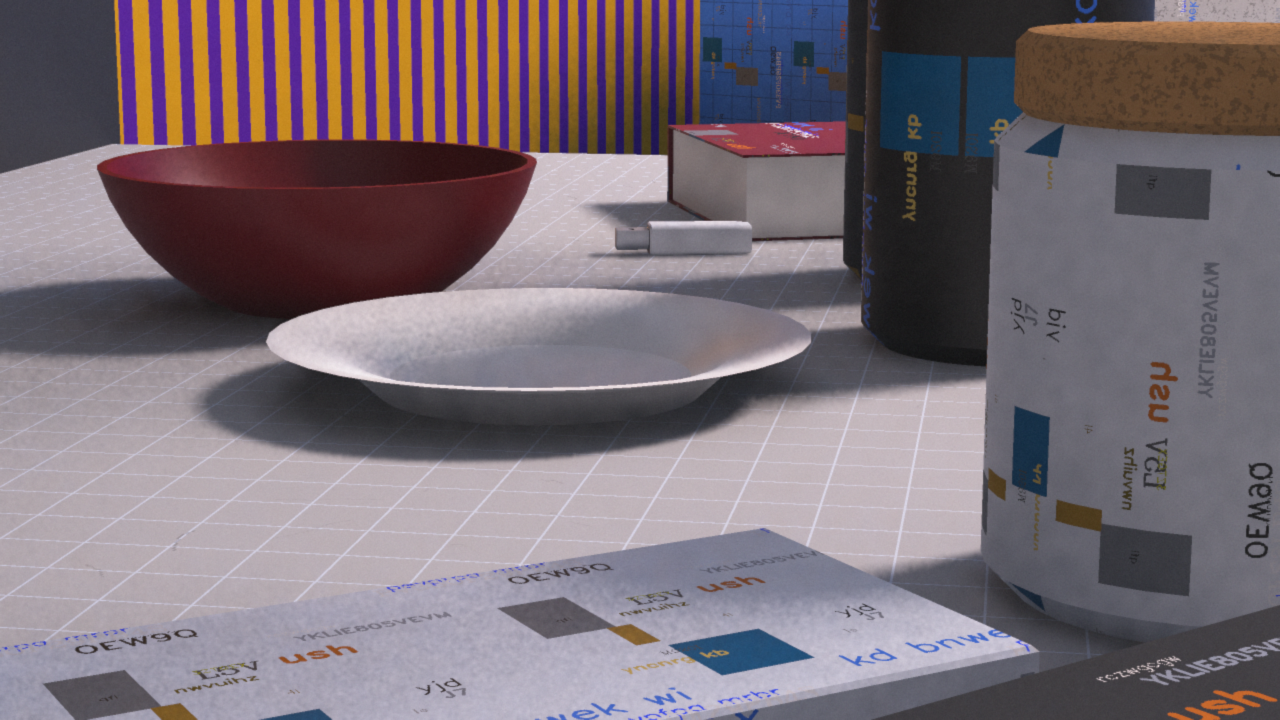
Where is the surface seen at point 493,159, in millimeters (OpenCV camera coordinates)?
(-49, -67, 754)

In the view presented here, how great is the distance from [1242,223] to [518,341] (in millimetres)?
299

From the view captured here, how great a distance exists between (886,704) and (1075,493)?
100mm

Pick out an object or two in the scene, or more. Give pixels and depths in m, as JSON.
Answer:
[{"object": "bowl", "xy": [317, 228], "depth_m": 0.656}, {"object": "plug", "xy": [687, 238], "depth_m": 0.819}]

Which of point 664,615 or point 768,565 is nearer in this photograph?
point 664,615

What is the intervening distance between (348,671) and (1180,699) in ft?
0.364

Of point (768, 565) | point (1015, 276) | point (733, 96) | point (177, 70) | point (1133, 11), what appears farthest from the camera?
point (733, 96)

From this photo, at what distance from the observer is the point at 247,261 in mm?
666

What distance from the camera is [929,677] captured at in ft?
1.003

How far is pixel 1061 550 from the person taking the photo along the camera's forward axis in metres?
0.394

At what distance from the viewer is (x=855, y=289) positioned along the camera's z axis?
75.1 centimetres

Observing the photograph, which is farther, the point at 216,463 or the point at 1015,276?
the point at 216,463

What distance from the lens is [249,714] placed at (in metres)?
0.288

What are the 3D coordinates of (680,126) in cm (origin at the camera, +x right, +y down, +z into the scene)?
(1.7, -9.9, 95.7)

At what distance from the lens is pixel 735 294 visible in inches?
29.16

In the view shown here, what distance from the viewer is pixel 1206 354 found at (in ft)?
1.225

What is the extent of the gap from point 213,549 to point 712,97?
162.99 inches

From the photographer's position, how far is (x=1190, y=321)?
0.373 meters
